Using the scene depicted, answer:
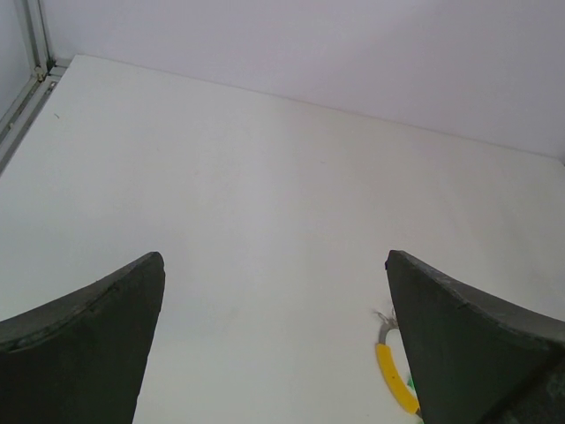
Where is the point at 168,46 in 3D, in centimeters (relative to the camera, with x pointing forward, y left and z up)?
(66.6, 20.1, 29.0)

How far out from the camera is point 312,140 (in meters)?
0.692

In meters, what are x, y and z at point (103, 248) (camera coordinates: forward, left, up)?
(0.443, 0.209, -0.043)

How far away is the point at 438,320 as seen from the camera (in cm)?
10.3

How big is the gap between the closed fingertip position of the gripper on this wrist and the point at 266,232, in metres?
0.378

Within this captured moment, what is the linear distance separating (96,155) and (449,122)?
0.698 m

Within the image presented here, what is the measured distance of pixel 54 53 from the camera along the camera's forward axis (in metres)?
0.661

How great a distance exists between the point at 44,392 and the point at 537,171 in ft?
3.326

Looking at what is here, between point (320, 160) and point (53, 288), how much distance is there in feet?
1.442

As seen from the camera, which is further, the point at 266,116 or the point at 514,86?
the point at 514,86

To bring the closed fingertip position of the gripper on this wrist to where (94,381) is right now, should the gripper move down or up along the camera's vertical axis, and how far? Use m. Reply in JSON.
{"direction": "down", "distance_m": 0.023}

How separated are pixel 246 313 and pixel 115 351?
0.347 m

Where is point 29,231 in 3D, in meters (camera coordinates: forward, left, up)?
(0.430, 0.289, -0.023)

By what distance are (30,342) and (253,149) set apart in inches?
22.62

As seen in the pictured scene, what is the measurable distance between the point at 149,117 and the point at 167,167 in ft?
0.376

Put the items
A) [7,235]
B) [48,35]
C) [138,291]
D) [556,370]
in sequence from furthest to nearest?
[48,35], [7,235], [138,291], [556,370]

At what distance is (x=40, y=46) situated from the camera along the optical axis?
0.635 m

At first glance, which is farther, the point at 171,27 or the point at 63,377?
the point at 171,27

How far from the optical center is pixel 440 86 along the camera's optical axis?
754 millimetres

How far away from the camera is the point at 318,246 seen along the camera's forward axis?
1.764 feet

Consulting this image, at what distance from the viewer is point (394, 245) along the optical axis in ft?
1.902

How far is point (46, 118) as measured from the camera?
1.795 feet

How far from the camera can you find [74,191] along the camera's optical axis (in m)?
0.482

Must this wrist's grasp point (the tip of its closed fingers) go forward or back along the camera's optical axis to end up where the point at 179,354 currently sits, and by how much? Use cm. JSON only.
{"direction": "forward", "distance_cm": 24.2}

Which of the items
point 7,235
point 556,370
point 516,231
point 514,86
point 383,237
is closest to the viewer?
point 556,370

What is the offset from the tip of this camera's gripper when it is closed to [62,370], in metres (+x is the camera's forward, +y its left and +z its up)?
(-0.070, 0.044, -0.015)
